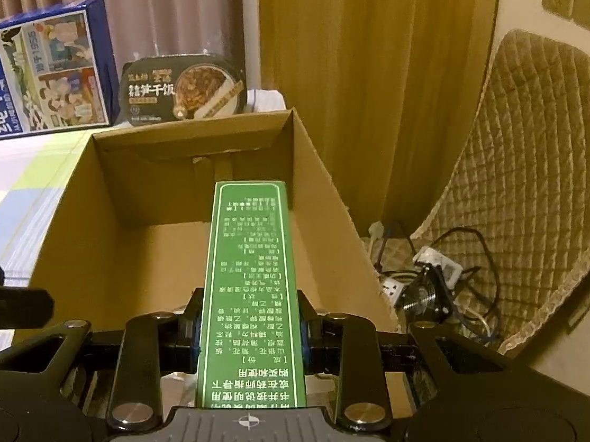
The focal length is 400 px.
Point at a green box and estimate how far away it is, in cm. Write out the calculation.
Pixel: (249, 292)
Edge pixels: (205, 295), (297, 294)
Size in pixels = sqrt((297 - 205)^2 + (295 - 294)^2) = 92 px
True size ≈ 2.6 cm
Depth = focal length * true size / size in pixels = 400 * 2.6 / 92 = 11.3 cm
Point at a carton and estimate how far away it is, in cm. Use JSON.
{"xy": [191, 139], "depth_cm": 39.3}
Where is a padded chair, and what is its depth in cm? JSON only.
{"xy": [555, 166], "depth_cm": 47.6}
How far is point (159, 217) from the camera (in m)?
0.45
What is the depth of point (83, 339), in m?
0.08
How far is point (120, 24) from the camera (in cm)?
140.6
